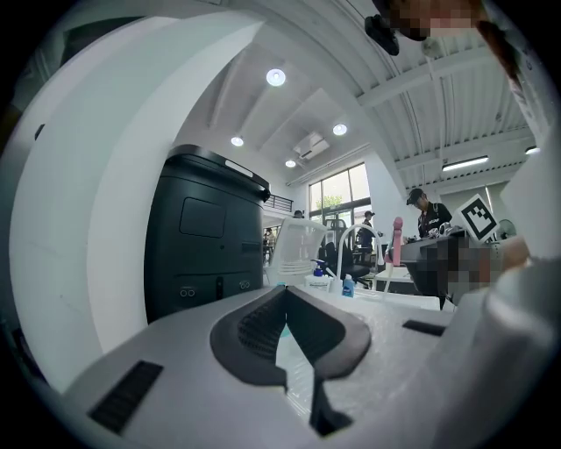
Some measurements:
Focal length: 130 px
Operator: What distance is the spot at (378, 203) from the camera at?
A) 3.99 metres
B) 8.48 metres
C) 18.01 metres
Robot: A
Operator: The spot at (248, 154) vs the spot at (213, 108), which is nearer the lens?
A) the spot at (213, 108)
B) the spot at (248, 154)
Robot: A
Operator: distance camera the spot at (371, 124)
A) 2.14 metres
B) 1.43 metres
C) 0.95 metres
Robot: B
